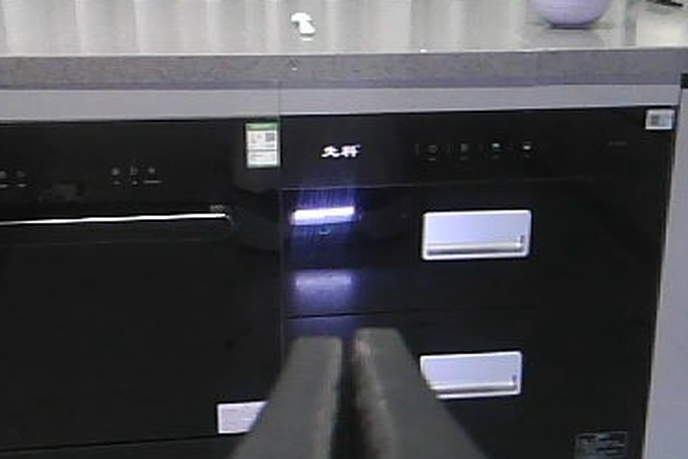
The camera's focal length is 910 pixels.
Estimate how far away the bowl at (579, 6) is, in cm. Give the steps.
Physical span ≈ 11.7 cm
Endpoints: (532, 6), (607, 6)
Span in pixels = 607 - 532 = 75 px
Distance from the camera = focal length × physical span / span in pixels = 910 × 11.7 / 75 = 142.0 cm
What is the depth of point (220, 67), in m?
1.243
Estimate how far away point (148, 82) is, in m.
1.239
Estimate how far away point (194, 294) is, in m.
1.334
